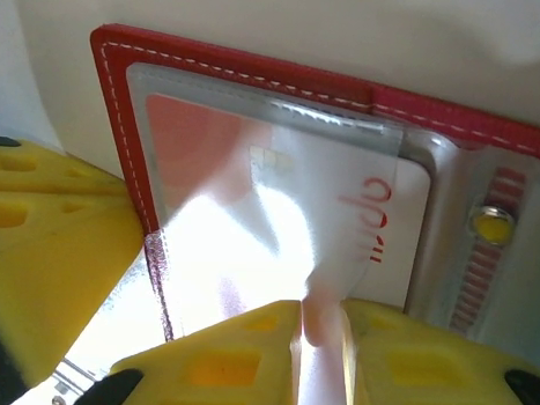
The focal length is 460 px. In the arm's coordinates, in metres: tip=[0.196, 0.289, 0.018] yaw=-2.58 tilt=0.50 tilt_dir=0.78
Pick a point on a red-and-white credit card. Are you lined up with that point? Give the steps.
Red-and-white credit card: pixel (349, 218)
Going straight down, the gripper lands at: (331, 310)
Error right in the image ≈ 0.003 m
Error up in the image ≈ 0.028 m
Image right, in the arm's axes = (cos(yaw), sin(yaw)) = (cos(-2.58), sin(-2.58)) = (-0.846, -0.533)
Image up, in the arm's axes = (-sin(yaw), cos(yaw)) = (0.533, -0.846)
Move = error right * image right + error up * image up = 0.003 * (-0.846, -0.533) + 0.028 * (0.533, -0.846) = (0.012, -0.025) m
New position = tip + move = (0.196, 0.289) + (0.012, -0.025) = (0.208, 0.264) m
Distance to move = sqrt(0.012^2 + (-0.025)^2) = 0.028 m
Lined up (within 0.02 m)? 0.028 >= 0.02, so no
